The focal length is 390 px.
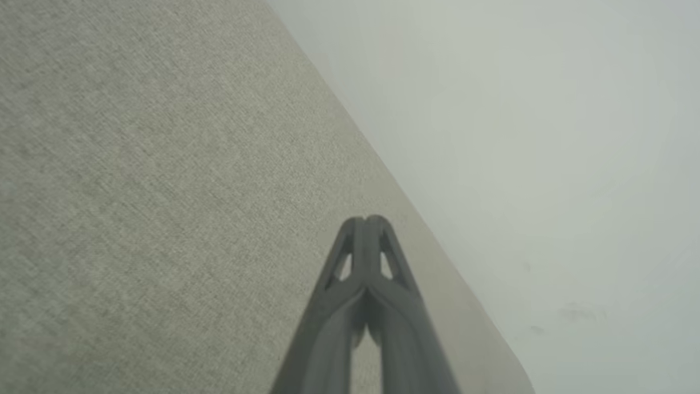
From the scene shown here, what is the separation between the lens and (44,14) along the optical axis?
184 mm

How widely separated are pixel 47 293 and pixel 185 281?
55mm

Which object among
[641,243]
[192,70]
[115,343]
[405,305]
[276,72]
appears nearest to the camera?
[405,305]

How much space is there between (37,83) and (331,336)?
177 millimetres

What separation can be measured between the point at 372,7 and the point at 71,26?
43.8 cm

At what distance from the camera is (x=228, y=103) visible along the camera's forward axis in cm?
26.4

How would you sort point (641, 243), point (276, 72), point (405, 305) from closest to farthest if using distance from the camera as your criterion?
point (405, 305) < point (276, 72) < point (641, 243)

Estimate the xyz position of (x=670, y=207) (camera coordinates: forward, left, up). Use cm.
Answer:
(64.4, -57.3, -1.9)

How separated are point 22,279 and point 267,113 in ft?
0.61

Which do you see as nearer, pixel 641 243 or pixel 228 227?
pixel 228 227

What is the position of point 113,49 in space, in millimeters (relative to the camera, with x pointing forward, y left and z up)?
(207, 121, 76)

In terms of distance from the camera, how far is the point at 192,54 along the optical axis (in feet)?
0.84

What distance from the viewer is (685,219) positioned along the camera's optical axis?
65.2 cm

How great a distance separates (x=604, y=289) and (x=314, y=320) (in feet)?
2.94

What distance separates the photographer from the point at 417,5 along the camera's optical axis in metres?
0.54

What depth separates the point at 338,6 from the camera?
1.835ft

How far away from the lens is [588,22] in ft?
1.69

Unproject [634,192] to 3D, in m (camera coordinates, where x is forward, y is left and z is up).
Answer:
(0.641, -0.498, 0.008)

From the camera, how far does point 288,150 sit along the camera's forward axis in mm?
298

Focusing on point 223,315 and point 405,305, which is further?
point 223,315

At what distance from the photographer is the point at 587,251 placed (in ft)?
2.37

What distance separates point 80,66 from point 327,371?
0.639ft

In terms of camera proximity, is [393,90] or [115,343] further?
[393,90]
